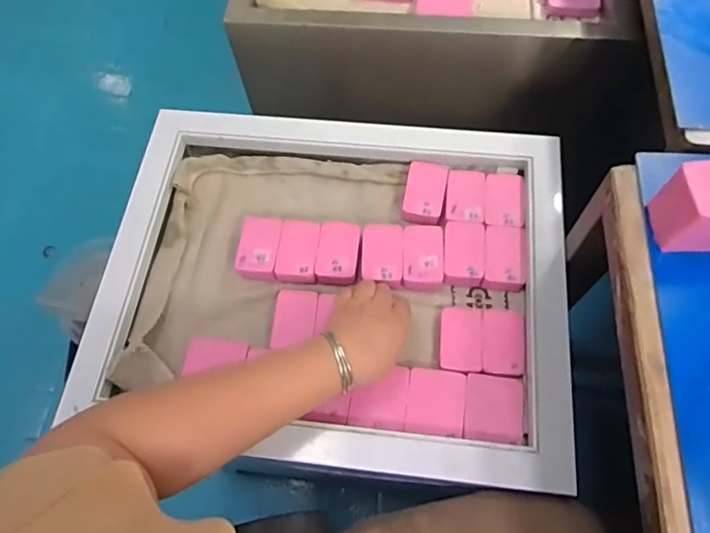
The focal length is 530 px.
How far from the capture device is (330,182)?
2.195 feet

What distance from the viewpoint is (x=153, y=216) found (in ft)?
2.04

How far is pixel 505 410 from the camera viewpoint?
534 mm

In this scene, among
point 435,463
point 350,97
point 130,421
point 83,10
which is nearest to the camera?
point 130,421

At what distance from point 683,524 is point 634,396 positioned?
88 millimetres

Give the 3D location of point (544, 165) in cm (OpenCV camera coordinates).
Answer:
(22.4, -12.0, 62.3)

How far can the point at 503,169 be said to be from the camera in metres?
0.64

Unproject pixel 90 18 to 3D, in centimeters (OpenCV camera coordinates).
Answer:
(-79.2, -74.4, 158.3)

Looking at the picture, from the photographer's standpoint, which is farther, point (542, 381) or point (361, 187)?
point (361, 187)

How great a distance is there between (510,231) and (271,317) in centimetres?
29.2

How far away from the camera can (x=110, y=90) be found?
1.50 metres

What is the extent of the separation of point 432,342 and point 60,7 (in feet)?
5.49

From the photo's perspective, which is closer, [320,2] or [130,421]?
[130,421]

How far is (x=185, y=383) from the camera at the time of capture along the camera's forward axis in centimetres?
41.2

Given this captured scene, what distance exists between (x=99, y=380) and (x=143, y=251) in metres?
0.15

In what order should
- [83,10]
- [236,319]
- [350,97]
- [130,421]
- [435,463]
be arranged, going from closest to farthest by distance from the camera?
[130,421], [435,463], [236,319], [350,97], [83,10]

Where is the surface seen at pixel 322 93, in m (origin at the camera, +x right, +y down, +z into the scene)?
(-0.057, -0.301, 0.921)

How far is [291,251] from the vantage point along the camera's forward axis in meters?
0.61

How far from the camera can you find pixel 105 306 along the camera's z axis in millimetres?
566

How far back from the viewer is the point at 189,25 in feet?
5.03

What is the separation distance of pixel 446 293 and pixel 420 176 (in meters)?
0.15

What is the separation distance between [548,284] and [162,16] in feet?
4.81

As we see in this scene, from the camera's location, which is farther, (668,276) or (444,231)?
(444,231)
